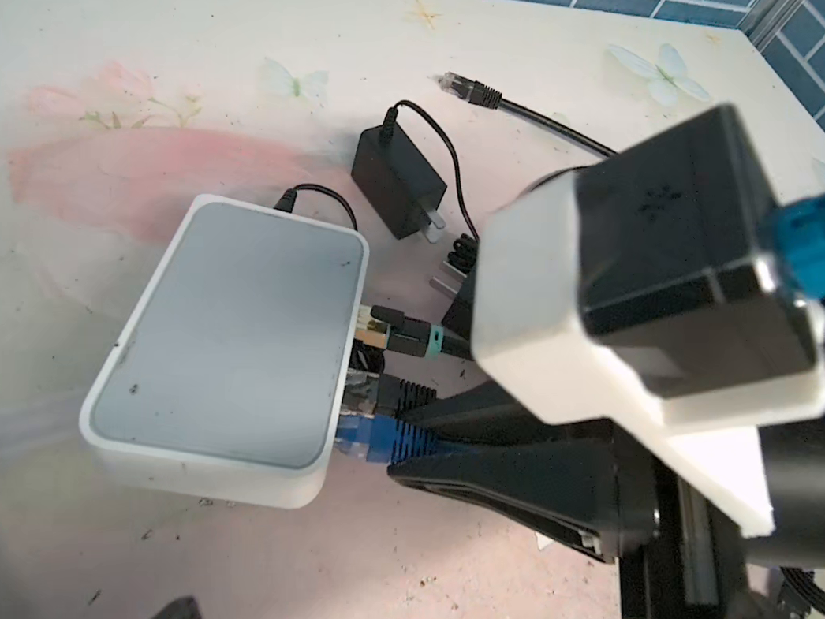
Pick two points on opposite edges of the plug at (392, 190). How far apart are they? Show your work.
Physical size ≈ 4.1 cm
Edge pixels: (372, 206), (429, 163)
Size in pixels = √((429 − 372)² + (206 − 163)²) = 71 px
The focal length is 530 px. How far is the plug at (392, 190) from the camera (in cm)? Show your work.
Depth = focal length × physical size ÷ size in pixels = 530 × 4.1 ÷ 71 = 30.6 cm
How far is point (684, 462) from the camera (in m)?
0.101
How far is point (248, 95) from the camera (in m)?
0.322
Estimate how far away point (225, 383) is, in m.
0.165
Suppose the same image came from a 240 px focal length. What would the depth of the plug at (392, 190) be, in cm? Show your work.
Depth = focal length × physical size ÷ size in pixels = 240 × 4.1 ÷ 71 = 13.9 cm
